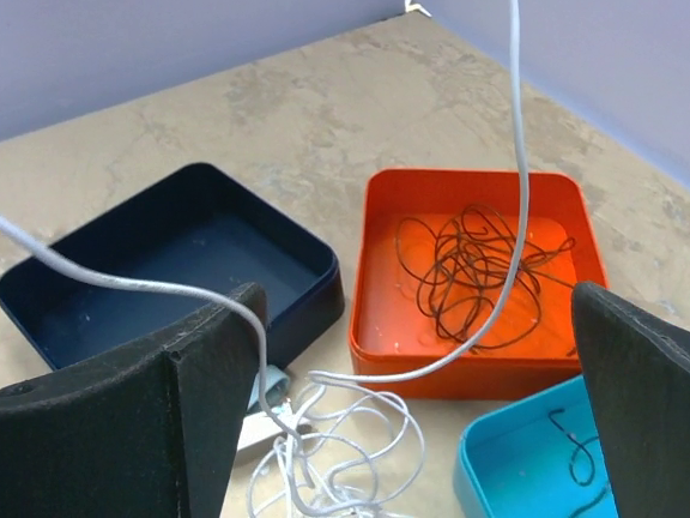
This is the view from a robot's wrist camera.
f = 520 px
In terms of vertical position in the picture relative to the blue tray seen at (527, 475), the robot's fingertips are further up.
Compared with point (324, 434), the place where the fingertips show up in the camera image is higher.
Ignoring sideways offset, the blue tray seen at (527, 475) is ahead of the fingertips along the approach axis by 1 centimetre.
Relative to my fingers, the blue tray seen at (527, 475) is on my right.
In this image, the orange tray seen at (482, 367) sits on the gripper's right.
